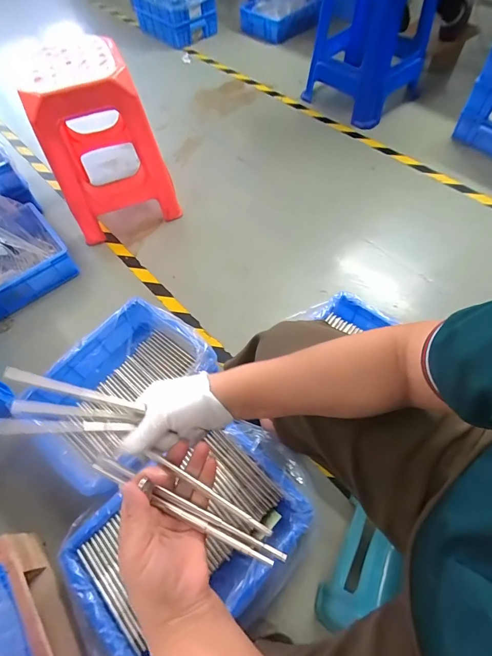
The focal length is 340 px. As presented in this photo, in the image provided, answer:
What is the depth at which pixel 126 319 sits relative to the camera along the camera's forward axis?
0.957 m

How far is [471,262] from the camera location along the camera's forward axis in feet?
3.679

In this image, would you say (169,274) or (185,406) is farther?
(169,274)

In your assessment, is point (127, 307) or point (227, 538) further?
point (127, 307)

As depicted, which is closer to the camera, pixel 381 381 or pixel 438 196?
pixel 381 381

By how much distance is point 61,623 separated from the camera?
67.7 centimetres

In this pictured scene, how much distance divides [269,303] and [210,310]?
0.860ft

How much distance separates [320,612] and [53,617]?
0.520 metres

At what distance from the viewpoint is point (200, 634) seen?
27.6 cm

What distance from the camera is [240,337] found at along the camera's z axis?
4.675 ft

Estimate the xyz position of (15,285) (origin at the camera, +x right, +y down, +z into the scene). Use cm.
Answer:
(-72.1, -13.4, 107.5)

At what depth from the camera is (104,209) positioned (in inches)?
46.80

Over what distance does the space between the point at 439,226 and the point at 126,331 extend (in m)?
1.081

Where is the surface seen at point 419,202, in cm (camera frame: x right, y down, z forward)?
(64.7, -46.8, 128.1)

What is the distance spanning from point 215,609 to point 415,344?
0.302m

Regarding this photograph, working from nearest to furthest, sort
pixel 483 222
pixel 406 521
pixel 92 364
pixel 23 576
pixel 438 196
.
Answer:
pixel 406 521
pixel 23 576
pixel 92 364
pixel 483 222
pixel 438 196

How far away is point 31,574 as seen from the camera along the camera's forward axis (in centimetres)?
68.1

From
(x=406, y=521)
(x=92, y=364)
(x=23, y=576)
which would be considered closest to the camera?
(x=406, y=521)

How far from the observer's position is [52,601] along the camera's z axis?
0.692 metres

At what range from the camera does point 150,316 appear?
3.185 feet

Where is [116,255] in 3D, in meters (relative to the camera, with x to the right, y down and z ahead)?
(-0.463, -0.259, 1.228)

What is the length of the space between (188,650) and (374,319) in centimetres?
78.4

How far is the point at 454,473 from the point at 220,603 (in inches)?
11.30
